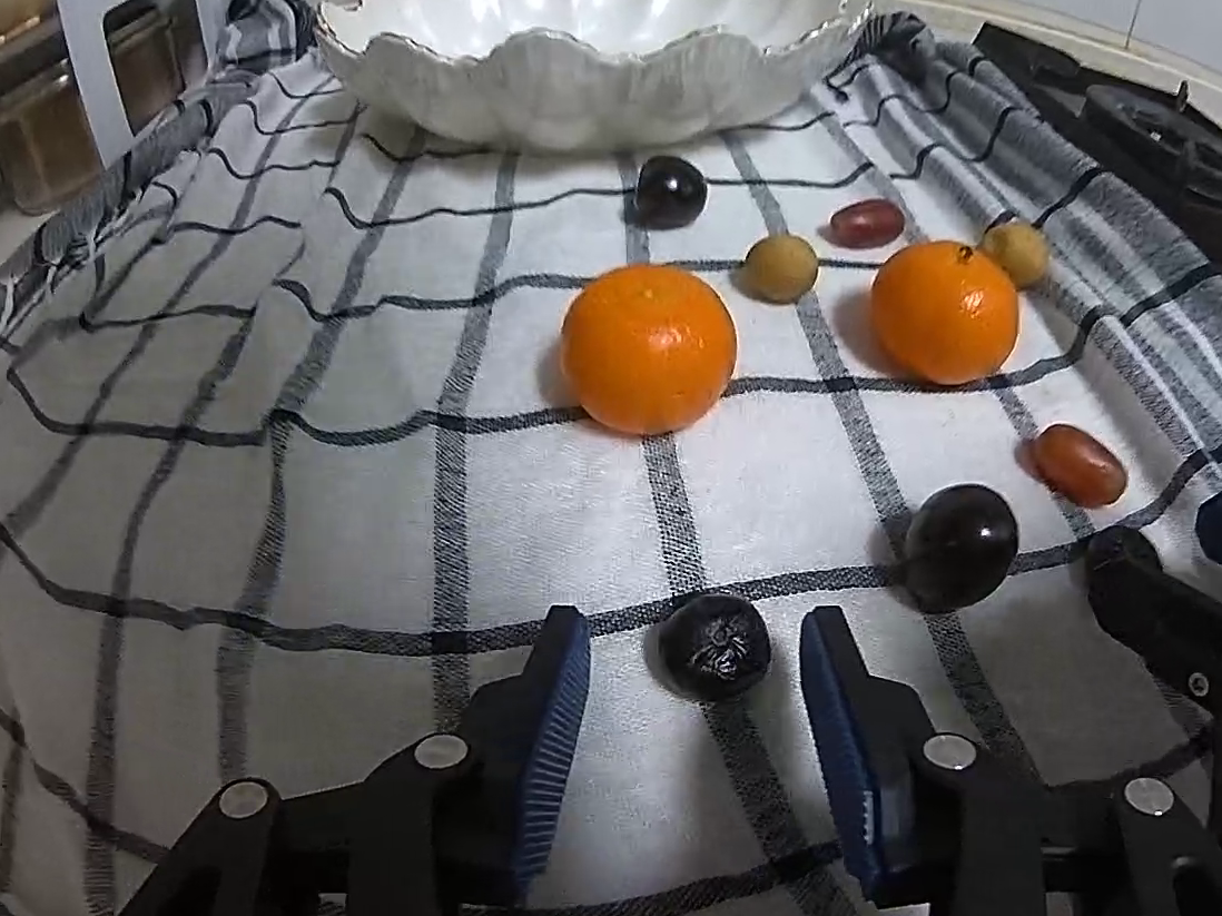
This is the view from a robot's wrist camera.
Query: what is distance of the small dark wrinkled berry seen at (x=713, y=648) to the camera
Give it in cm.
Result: The estimated depth of the small dark wrinkled berry seen at (x=713, y=648) from the camera is 12.8cm.
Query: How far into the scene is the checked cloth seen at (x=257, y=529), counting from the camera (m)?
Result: The checked cloth seen at (x=257, y=529) is at a depth of 0.148m.
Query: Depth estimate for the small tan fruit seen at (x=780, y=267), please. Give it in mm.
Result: From where the picture was taken, the small tan fruit seen at (x=780, y=267) is about 209mm away.
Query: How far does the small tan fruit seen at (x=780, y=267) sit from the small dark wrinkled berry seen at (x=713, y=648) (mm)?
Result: The direct distance between the small dark wrinkled berry seen at (x=713, y=648) and the small tan fruit seen at (x=780, y=267) works out to 127mm.
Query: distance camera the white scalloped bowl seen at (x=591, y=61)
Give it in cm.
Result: The distance between the lens and the white scalloped bowl seen at (x=591, y=61) is 21.0cm.
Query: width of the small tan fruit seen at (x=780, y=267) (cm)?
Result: Measured across, the small tan fruit seen at (x=780, y=267) comes to 2.4cm.
